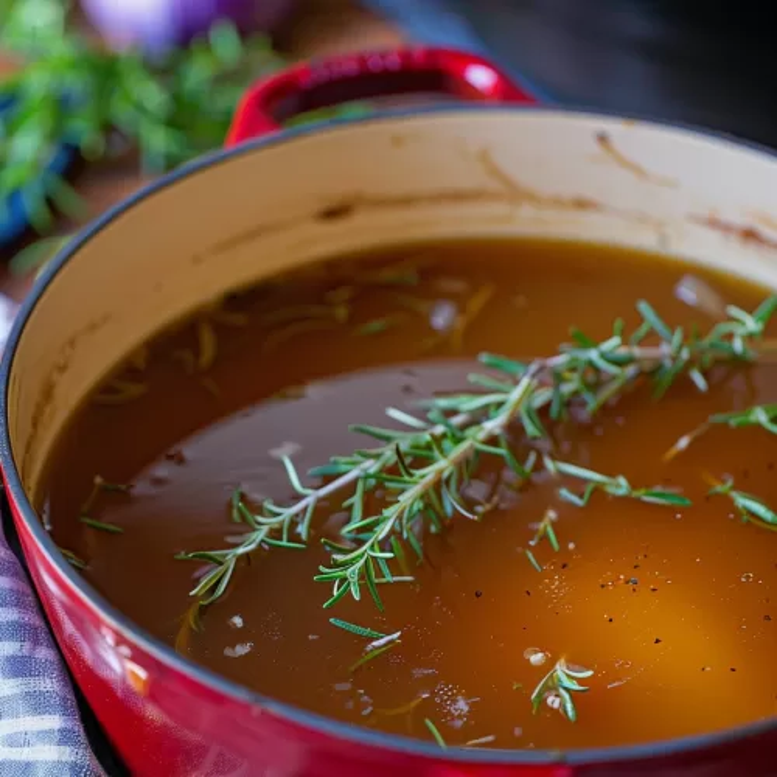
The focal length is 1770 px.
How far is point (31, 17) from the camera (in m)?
0.765
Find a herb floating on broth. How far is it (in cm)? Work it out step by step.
Location: (473, 437)
Opposite edges: (193, 591), (776, 302)
Size in pixels = sqrt((776 - 193)^2 + (591 - 302)^2) = 651 px
Actual size ≈ 17.6 cm
Distance from the camera = focal length * actual size / size in pixels = 1770 * 17.6 / 651 = 47.9 cm
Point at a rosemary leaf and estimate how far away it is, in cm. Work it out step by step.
Location: (358, 630)
Opposite edges: (330, 620), (387, 636)
Size in pixels = sqrt((387 - 330)^2 + (636 - 620)^2) = 59 px
Actual size ≈ 1.4 cm
Distance from the camera = focal length * actual size / size in pixels = 1770 * 1.4 / 59 = 42.0 cm
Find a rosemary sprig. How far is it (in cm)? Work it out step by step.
Location: (609, 487)
Opposite edges: (546, 466), (690, 502)
Size in pixels = sqrt((690 - 546)^2 + (502 - 466)^2) = 148 px
Actual size ≈ 3.9 cm
Distance from the camera = focal length * actual size / size in pixels = 1770 * 3.9 / 148 = 46.6 cm
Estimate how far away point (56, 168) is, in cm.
67.5
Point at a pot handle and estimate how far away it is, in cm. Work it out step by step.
Location: (369, 86)
Opposite edges: (241, 101), (499, 70)
Size in pixels = sqrt((499 - 241)^2 + (101 - 70)^2) = 260 px
Actual size ≈ 8.4 cm
Distance from the camera = focal length * actual size / size in pixels = 1770 * 8.4 / 260 = 57.2 cm
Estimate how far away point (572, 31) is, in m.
0.672
